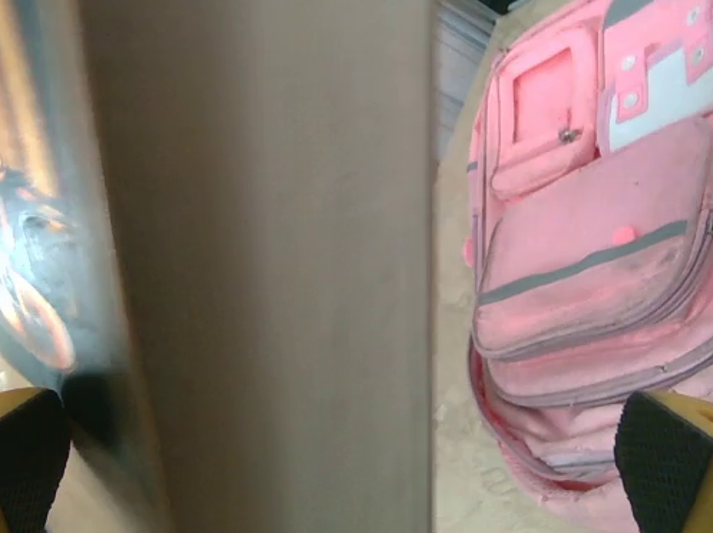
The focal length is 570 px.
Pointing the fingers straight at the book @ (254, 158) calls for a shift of 1.1 centimeters to the left and 4.6 centimeters up.
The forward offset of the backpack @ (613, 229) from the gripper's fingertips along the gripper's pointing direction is 24.5 centimeters.
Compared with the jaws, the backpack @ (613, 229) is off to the right.
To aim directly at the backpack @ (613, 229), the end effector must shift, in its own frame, down.
